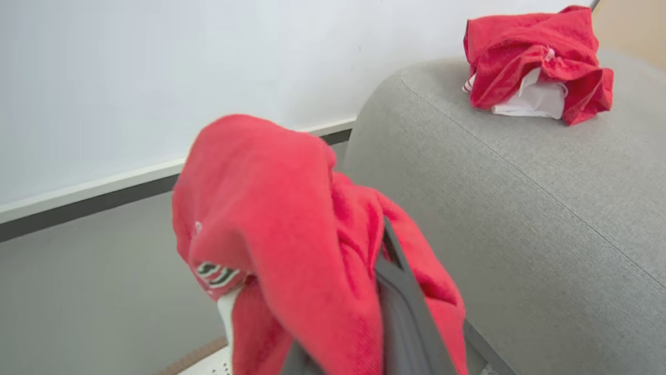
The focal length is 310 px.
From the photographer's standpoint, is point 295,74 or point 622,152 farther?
point 295,74

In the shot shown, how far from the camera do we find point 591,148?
353 mm

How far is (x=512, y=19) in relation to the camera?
36.8 cm

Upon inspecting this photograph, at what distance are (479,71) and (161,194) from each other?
607mm

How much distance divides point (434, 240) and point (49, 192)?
2.000ft

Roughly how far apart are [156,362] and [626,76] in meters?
0.94

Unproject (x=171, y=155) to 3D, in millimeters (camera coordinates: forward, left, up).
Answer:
(595, 301, 59)

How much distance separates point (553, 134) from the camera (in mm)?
367

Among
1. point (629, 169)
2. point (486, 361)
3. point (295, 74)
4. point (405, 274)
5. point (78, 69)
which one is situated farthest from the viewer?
point (295, 74)

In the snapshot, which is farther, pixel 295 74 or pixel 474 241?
pixel 295 74

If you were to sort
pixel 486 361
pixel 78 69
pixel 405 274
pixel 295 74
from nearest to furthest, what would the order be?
pixel 405 274
pixel 78 69
pixel 486 361
pixel 295 74

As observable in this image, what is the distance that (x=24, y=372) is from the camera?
0.39 m

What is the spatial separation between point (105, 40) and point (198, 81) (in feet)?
0.44

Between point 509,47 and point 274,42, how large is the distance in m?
0.39

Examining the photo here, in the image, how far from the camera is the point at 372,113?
1.596ft

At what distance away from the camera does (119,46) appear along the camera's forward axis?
43.7cm

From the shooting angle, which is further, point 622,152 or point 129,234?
point 129,234

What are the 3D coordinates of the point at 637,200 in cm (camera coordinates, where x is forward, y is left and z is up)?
(30.7, -34.4, -1.5)

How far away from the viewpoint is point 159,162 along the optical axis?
58.9 centimetres

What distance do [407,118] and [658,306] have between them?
0.35 meters

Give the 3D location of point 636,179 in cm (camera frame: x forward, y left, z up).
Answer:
(32.6, -36.3, 1.0)

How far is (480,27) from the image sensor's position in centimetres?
38.5

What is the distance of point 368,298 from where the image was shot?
0.220ft
